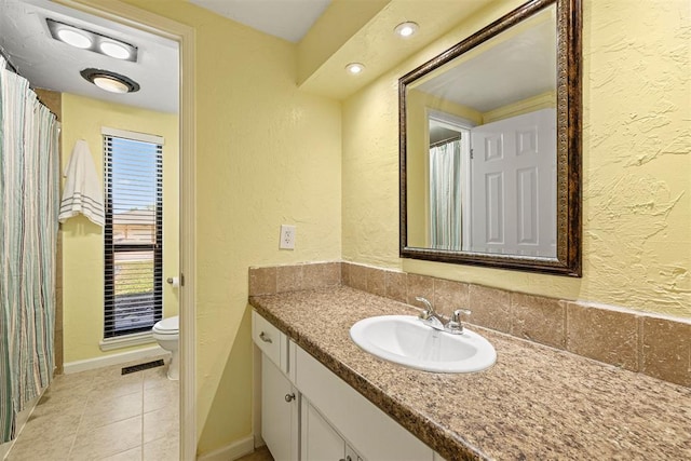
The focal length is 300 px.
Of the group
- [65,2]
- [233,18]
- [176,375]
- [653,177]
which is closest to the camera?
[653,177]

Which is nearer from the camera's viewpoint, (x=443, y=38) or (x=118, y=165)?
(x=443, y=38)

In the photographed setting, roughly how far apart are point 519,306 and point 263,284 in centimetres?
115

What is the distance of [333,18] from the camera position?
52.8 inches

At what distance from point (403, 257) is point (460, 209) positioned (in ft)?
1.19

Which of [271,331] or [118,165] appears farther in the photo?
[118,165]

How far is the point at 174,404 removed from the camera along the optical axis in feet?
6.49

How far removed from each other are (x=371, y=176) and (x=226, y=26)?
3.38ft

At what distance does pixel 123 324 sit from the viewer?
257 centimetres

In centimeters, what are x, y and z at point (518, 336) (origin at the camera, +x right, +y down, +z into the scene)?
(56, 34, 96)

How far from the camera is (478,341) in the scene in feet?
3.01

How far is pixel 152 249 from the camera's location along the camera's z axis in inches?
106

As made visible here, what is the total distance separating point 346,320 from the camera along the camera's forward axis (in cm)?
116

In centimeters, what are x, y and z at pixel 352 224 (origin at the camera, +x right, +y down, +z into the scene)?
(4, -4, 174)

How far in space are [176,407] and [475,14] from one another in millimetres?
2653

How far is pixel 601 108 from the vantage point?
807 millimetres

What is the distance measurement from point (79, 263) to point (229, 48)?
2.11 meters

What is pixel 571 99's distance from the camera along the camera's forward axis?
85 cm

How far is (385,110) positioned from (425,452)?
4.62 feet

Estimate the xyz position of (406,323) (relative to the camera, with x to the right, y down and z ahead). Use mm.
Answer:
(233, 355, 1139)

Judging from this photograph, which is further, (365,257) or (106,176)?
(106,176)

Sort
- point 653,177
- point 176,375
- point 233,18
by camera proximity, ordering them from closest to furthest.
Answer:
1. point 653,177
2. point 233,18
3. point 176,375

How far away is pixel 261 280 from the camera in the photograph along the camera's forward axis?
5.07 ft
